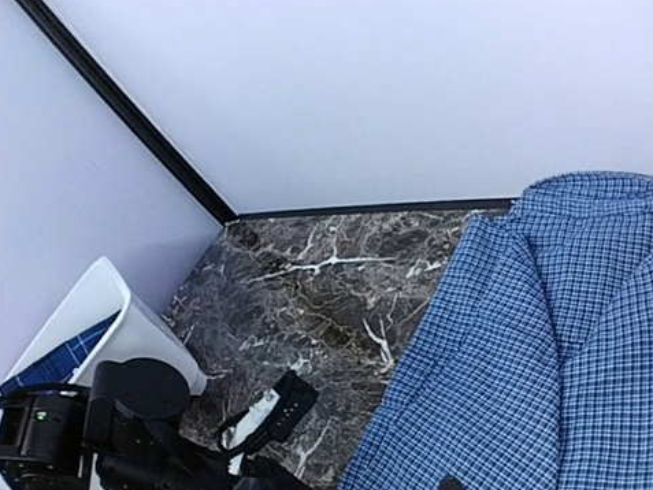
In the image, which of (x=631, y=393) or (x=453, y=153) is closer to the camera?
(x=631, y=393)

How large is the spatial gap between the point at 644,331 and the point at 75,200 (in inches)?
33.46

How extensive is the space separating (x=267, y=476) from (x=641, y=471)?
277mm

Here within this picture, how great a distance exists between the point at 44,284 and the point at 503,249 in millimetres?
729

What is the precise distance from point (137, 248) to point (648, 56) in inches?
33.34

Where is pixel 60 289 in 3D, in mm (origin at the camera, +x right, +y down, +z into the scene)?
(-474, 76, 743)

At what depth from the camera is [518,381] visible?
0.345 meters

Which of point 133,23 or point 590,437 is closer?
point 590,437

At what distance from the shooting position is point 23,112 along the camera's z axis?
68.5cm

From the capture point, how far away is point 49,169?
2.381ft

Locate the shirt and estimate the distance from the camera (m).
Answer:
[578,341], 0.349 m

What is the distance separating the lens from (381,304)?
1.727 ft

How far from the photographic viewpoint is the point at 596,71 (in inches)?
14.06

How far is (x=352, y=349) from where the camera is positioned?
1.653ft

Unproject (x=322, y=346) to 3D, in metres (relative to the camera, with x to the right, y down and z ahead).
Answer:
(-0.005, 0.118, 0.534)

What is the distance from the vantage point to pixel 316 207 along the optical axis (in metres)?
0.786

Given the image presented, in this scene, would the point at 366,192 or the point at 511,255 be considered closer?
the point at 511,255

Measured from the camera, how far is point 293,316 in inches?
23.62
